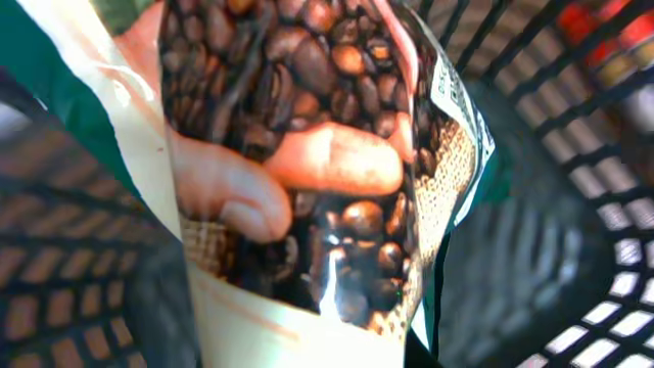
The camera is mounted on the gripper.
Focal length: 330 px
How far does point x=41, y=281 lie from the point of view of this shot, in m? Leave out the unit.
0.180
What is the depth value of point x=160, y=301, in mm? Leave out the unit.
261
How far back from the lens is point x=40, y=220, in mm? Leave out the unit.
157
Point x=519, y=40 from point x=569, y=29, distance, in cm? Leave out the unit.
3.3
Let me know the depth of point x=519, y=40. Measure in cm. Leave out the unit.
23.6
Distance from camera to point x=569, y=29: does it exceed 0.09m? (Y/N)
Y
